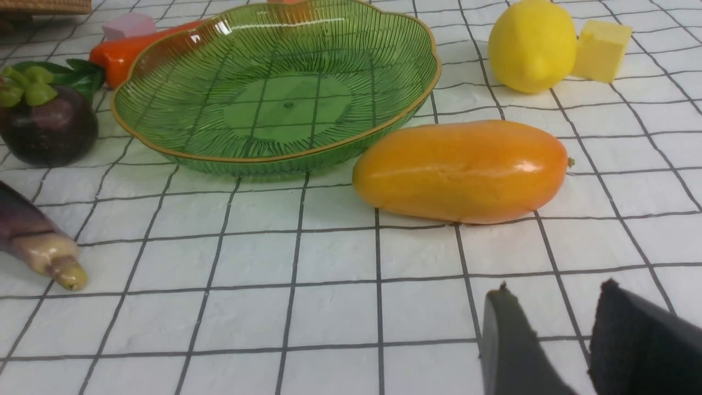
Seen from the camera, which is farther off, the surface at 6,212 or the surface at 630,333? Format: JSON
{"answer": "surface at 6,212"}
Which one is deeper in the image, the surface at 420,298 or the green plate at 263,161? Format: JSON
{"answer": "green plate at 263,161"}
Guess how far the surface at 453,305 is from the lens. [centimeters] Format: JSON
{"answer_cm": 25.5}
